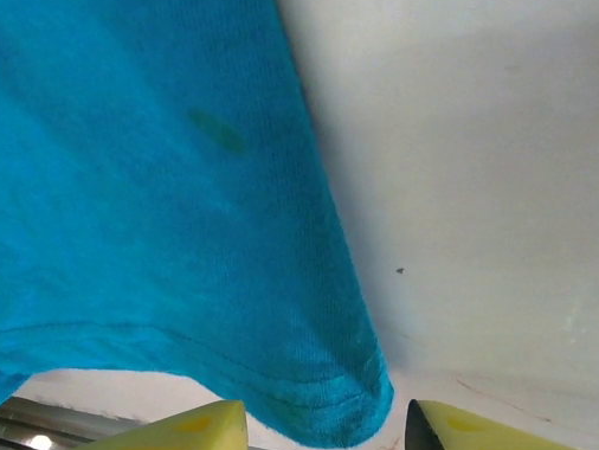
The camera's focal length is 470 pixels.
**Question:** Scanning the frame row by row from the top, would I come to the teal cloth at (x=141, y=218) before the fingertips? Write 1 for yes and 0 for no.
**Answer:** 1

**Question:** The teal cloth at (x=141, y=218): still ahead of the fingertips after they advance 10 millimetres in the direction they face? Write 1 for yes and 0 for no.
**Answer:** 1

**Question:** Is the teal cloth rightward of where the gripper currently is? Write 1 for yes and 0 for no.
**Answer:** 0

